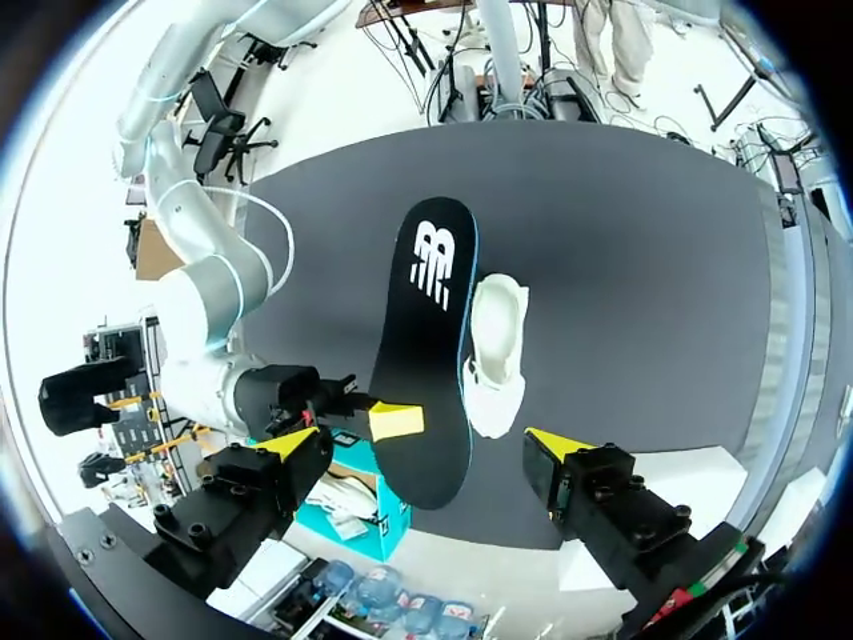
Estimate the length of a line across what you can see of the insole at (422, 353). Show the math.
Actual size ~ 6.5 cm
Edges: (378, 352), (464, 354)
Apparent size = sqrt((464 - 378)**2 + (354 - 352)**2) = 86 px
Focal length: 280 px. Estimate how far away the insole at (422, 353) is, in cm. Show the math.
Depth = focal length * actual size / apparent size = 280 * 6.5 / 86 = 21.2 cm
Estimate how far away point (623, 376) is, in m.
0.426
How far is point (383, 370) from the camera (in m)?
0.212
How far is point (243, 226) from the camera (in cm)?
74.2
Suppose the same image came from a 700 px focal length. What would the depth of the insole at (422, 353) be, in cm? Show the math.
Depth = focal length * actual size / apparent size = 700 * 6.5 / 86 = 52.9 cm
